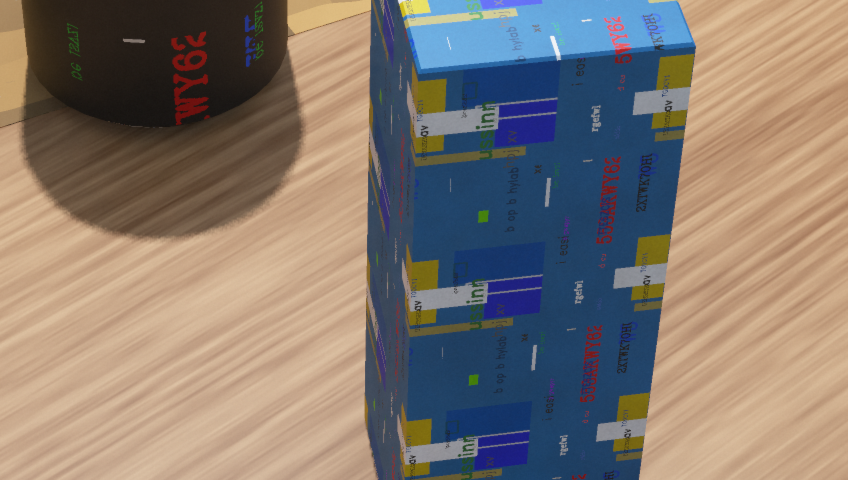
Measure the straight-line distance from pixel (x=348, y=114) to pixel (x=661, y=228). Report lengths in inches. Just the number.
9.7
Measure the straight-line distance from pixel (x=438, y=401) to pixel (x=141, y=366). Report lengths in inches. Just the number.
5.6
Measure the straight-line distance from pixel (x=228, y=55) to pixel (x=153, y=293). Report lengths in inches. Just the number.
3.5
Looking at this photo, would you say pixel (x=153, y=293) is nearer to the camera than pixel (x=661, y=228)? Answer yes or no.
no
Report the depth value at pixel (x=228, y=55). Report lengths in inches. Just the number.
33.4
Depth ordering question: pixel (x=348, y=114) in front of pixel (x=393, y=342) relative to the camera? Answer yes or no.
no
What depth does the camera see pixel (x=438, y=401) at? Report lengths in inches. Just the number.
26.7
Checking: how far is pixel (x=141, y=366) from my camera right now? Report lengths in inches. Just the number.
31.1
